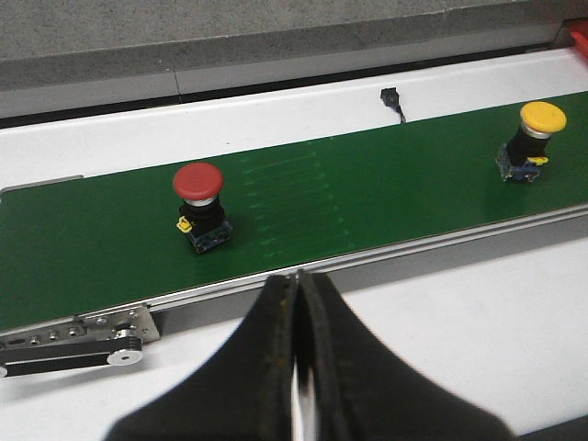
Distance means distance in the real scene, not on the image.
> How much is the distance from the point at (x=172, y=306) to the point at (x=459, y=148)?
Roughly 32.4 centimeters.
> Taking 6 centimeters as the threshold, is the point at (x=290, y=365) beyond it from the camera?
Yes
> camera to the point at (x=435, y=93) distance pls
About 64.6 centimeters from the camera.
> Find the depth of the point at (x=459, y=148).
47.2 centimeters from the camera.
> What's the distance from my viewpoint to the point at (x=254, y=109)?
The depth is 61.8 centimeters.
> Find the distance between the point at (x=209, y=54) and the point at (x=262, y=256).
Best guess: 30.8 centimeters.
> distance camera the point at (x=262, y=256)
I'd say 38.9 centimeters.
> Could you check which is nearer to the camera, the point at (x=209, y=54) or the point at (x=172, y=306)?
The nearer one is the point at (x=172, y=306).
